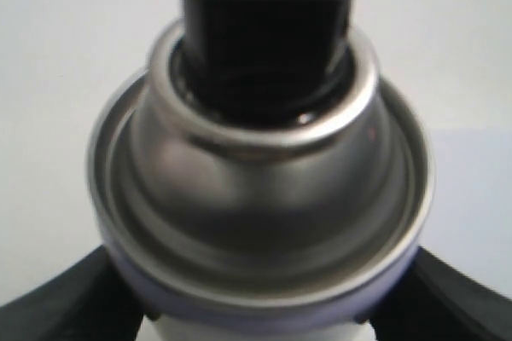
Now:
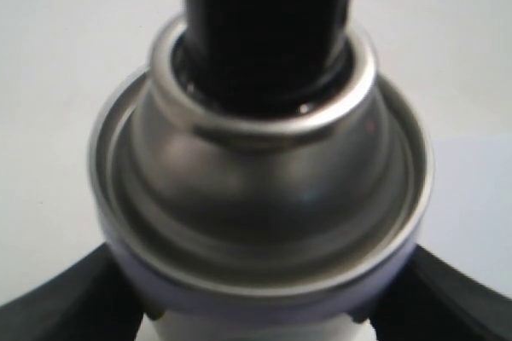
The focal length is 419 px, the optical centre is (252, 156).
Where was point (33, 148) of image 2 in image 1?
[94, 120]
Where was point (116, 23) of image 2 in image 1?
out of view
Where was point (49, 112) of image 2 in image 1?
[104, 86]
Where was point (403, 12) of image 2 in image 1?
out of view
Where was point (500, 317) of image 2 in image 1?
on the gripper
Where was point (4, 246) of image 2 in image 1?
[79, 204]
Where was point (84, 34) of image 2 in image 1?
[129, 5]
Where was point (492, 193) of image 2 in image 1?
[476, 179]
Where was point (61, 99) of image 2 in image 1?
[113, 73]
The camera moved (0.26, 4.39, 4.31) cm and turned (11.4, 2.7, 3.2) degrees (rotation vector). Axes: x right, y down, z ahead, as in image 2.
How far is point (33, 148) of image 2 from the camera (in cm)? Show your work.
Match in image 1: (94, 120)
Lens distortion: small
Without the rotation = (94, 120) rotated by (-11.4, -2.7, -3.2) degrees = (71, 213)
Disparity in y = 213 - 148 = 65 px
Pixels from centre = 213 - 156 = 57 px
Depth = (focal length * move down - pixels from centre * move ahead) / disparity = (419 * 4.39 - 57 * 4.31) / 65 = (1839.41 - 245.67) / 65 = 1593.74 / 65 = 24.5 cm
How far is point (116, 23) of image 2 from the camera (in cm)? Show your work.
Match in image 1: out of view, so can't triangulate
Depth by eye ~ 32.6 cm
